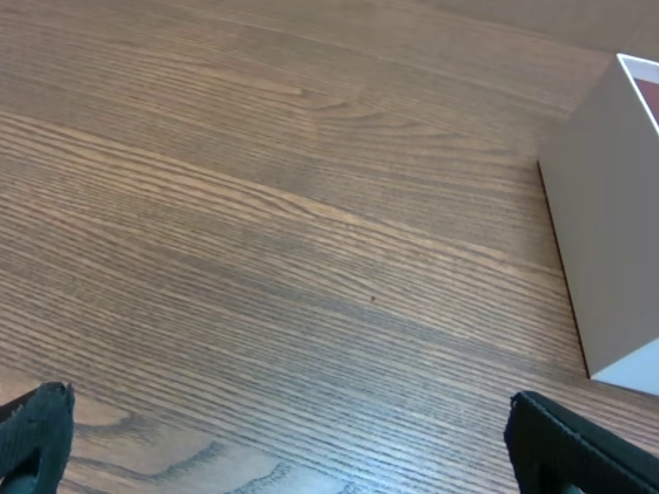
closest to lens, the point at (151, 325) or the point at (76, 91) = The point at (151, 325).
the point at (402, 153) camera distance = 0.348 m.
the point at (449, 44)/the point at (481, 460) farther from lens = The point at (449, 44).
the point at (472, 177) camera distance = 0.346 m.
